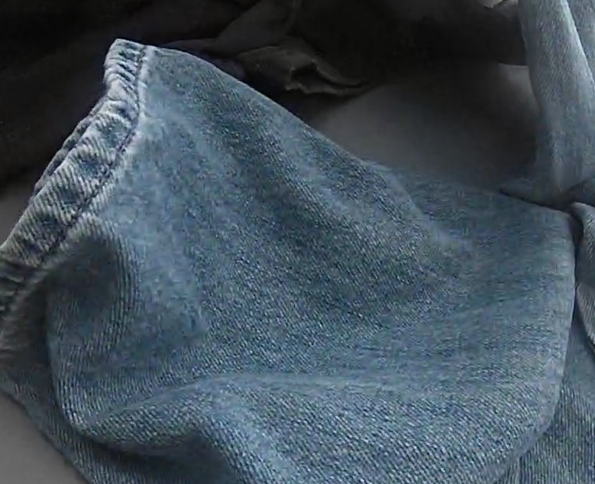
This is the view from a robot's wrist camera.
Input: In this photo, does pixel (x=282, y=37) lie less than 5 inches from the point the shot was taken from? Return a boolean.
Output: false
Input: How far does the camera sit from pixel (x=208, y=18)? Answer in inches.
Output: The camera is 10.0 inches from pixel (x=208, y=18).
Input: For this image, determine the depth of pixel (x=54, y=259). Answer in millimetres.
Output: 150 millimetres, roughly.
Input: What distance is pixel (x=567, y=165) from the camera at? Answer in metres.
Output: The camera is 0.215 metres from pixel (x=567, y=165).
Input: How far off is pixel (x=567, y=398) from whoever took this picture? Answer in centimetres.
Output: That's 18.9 centimetres.
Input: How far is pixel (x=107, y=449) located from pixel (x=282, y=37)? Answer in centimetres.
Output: approx 20.2 centimetres
